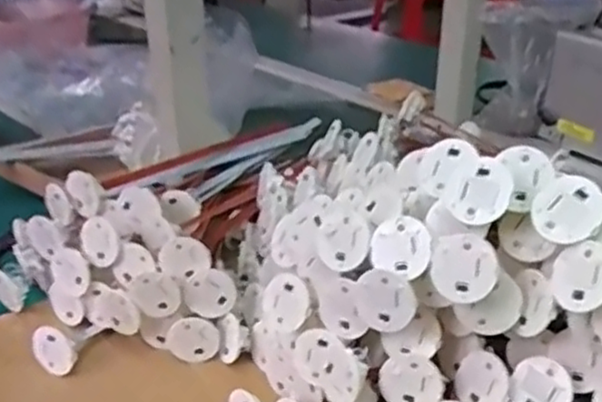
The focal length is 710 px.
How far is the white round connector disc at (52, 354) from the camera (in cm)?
53.8
